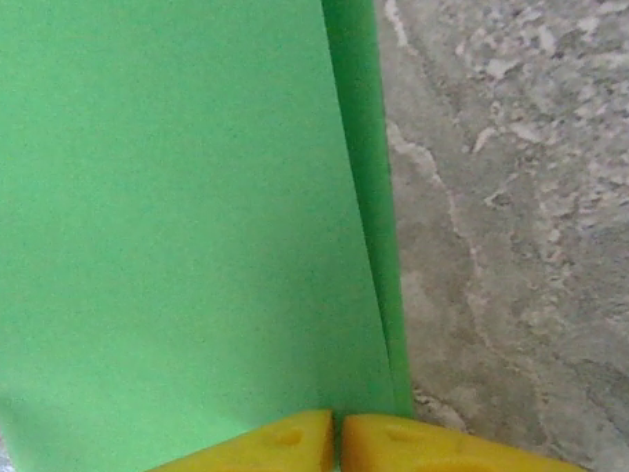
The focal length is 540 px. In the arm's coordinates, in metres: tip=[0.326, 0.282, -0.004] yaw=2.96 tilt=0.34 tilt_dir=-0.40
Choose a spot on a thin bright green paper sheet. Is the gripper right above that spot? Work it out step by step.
Thin bright green paper sheet: at (151, 198)
Spot straight below the gripper: (356, 431)
Gap right in the picture ~ -0.031 m
Gap up in the picture ~ 0.041 m
Picture right, in the arm's axes = (cos(yaw), sin(yaw)) = (cos(2.96), sin(2.96)) = (-0.984, 0.181)
Picture up, in the arm's axes = (-sin(yaw), cos(yaw)) = (-0.181, -0.984)
Move = gap right * picture right + gap up * picture up = -0.031 * (-0.984, 0.181) + 0.041 * (-0.181, -0.984) = (0.023, -0.046) m
New position = tip + move = (0.326, 0.282) + (0.023, -0.046) = (0.349, 0.236) m
Length of the move = sqrt(0.023**2 + (-0.046)**2) = 0.051 m
Lined up (within 0.02 m)? 0.051 >= 0.02, so no
